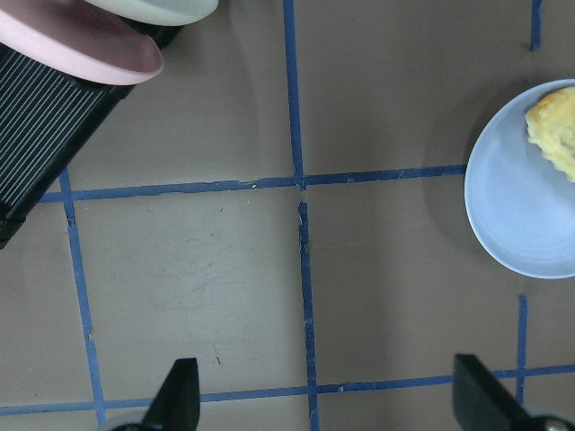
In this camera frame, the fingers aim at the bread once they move up.
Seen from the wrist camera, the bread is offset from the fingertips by 9.0 inches right.
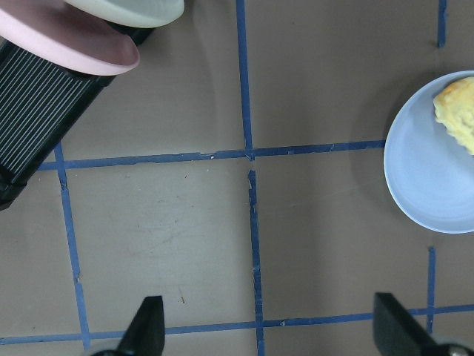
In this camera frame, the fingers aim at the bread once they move up.
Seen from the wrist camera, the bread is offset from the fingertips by 9.1 inches right.
